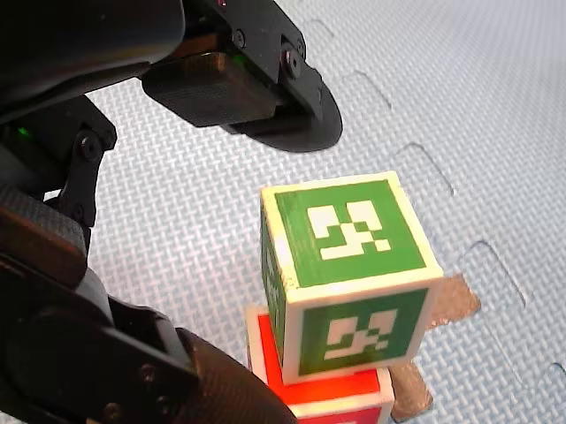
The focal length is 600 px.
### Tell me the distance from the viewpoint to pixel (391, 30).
I'd say 309mm.

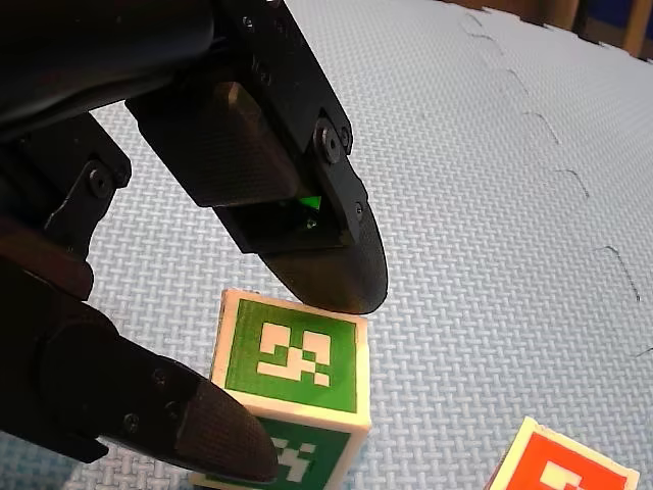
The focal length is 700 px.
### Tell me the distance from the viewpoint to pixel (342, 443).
I'd say 136mm.

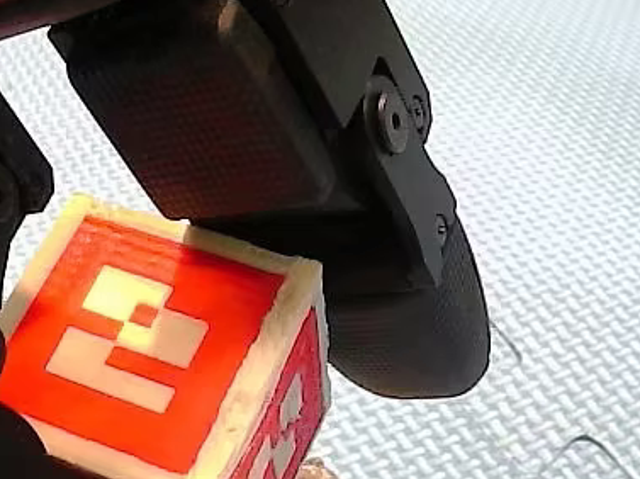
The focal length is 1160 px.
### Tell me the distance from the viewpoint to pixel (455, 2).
I'd say 400mm.

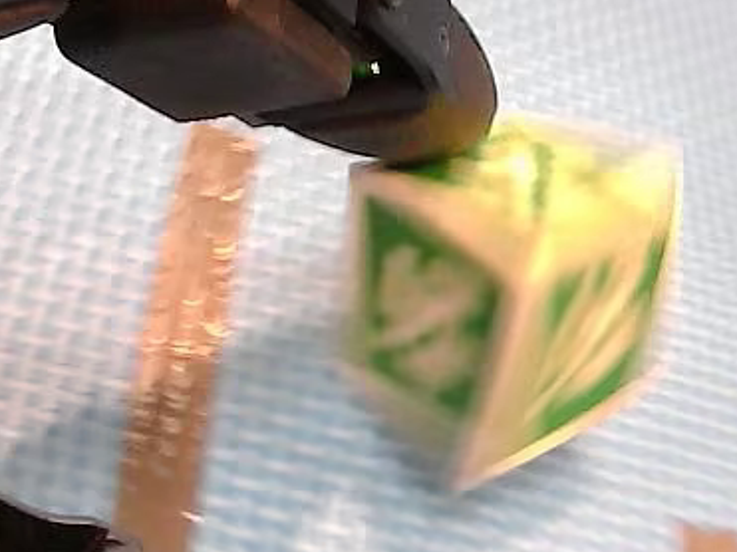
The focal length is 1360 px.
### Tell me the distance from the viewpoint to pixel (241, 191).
I'd say 216mm.

